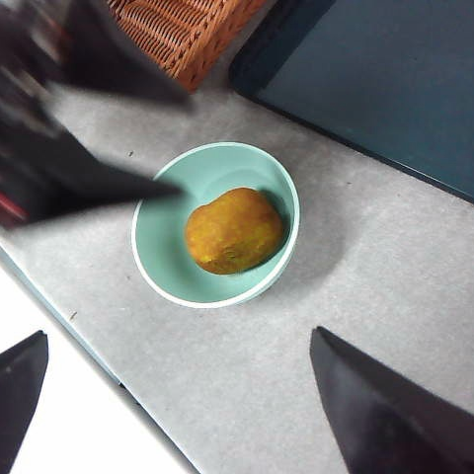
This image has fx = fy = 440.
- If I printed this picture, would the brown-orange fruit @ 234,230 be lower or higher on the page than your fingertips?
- higher
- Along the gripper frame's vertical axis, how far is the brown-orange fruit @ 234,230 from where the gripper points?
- down by 1.4 inches
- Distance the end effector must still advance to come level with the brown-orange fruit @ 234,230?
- 7.1 inches
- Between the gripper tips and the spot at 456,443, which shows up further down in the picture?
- the spot at 456,443
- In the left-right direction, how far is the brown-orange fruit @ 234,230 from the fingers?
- right by 1.5 inches
